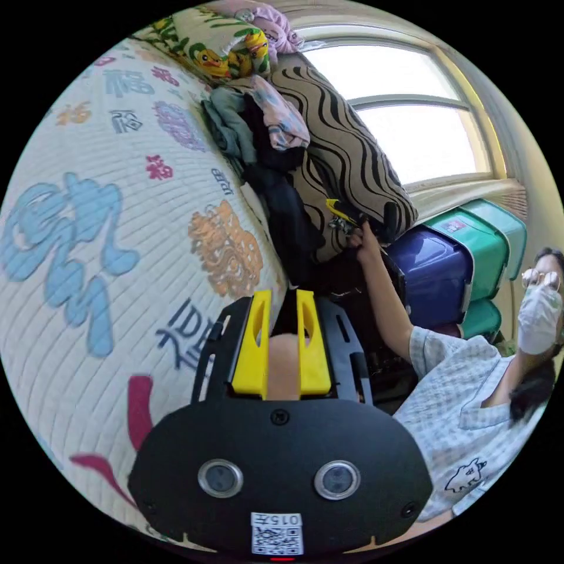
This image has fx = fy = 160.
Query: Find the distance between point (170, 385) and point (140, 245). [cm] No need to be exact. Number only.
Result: 15
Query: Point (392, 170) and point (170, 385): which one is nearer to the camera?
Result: point (170, 385)
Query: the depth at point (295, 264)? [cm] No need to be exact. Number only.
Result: 48
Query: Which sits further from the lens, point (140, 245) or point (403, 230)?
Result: point (403, 230)
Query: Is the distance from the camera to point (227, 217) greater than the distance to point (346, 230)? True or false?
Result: False
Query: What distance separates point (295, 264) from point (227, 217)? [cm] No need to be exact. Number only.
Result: 25
